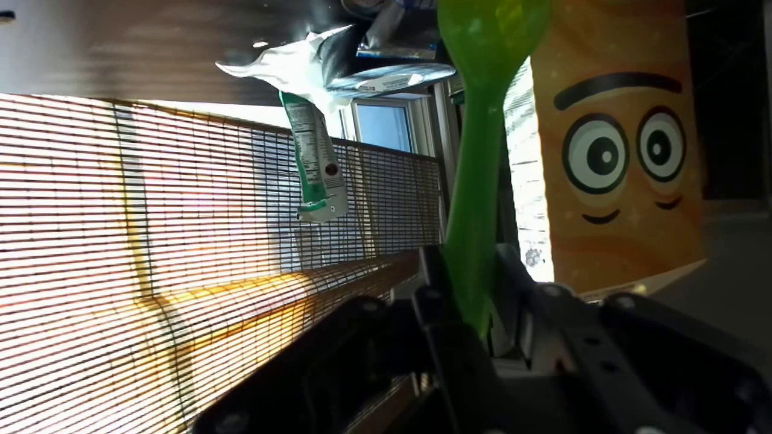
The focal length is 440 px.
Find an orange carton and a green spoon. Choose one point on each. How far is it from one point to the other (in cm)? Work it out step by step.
Orange carton: pixel (619, 151), depth ~ 39.5 cm
Green spoon: pixel (477, 151), depth ~ 16.1 cm
Gap in the image plane ~ 17.7 cm
Depth gap = 39.5 - 16.1 = 23.4 cm
Straight-line distance = sqrt(gap in the image plane**2 + depth gap**2) = sqrt(17.7**2 + 23.4**2) = 29.3 cm
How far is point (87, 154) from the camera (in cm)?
99.4
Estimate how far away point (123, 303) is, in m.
1.011
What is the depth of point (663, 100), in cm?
41.4
